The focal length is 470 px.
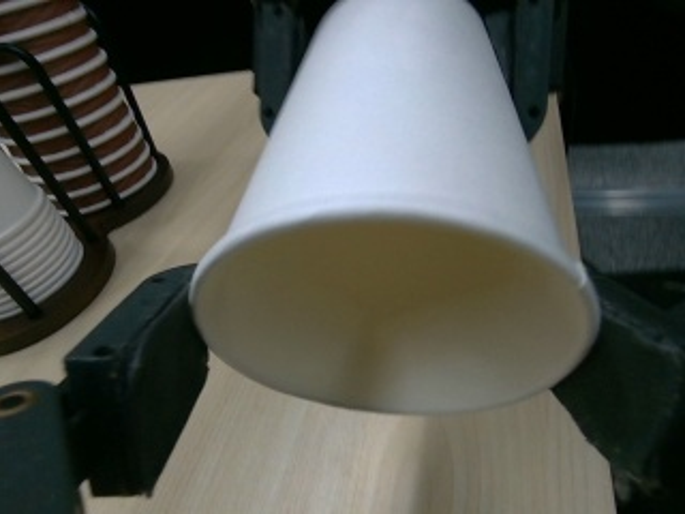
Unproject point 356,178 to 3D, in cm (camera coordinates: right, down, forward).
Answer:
(0.2, -1.0, 6.2)

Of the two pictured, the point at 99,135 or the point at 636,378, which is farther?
the point at 99,135

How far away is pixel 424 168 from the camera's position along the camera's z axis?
63mm

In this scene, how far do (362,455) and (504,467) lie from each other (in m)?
0.050

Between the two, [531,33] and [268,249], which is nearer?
[268,249]

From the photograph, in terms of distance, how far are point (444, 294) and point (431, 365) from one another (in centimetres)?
1.7

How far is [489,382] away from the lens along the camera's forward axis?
83 mm

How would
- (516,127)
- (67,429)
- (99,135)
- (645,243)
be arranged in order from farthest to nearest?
(645,243)
(99,135)
(516,127)
(67,429)

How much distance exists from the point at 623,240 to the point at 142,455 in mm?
960

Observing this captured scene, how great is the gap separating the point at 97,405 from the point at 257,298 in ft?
0.092

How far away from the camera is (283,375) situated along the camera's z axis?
8.7 cm

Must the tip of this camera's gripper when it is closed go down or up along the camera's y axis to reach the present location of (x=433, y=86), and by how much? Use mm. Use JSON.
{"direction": "up", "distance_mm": 36}

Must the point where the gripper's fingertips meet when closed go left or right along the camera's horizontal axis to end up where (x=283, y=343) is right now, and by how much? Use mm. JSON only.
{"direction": "left", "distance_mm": 18}

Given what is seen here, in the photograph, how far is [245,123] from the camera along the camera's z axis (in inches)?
16.28

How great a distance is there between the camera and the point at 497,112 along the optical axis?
80 millimetres

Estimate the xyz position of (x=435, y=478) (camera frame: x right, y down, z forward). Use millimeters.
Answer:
(33, 78, 163)

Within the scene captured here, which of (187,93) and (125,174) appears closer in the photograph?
(125,174)

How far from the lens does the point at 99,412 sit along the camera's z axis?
6.6 centimetres

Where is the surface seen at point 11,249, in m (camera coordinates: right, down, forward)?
(-0.173, -0.004, 0.238)

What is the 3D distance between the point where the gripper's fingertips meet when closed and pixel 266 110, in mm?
61

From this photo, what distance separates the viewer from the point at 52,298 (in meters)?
0.260

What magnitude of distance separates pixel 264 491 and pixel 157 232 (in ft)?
0.661

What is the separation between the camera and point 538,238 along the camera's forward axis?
62mm

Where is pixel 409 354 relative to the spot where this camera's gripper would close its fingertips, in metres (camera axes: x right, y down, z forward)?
(0.005, 0.010, -0.030)

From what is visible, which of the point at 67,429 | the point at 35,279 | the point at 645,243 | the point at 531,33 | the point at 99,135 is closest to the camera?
the point at 67,429

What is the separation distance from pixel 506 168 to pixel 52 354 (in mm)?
260

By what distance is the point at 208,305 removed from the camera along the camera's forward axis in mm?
76
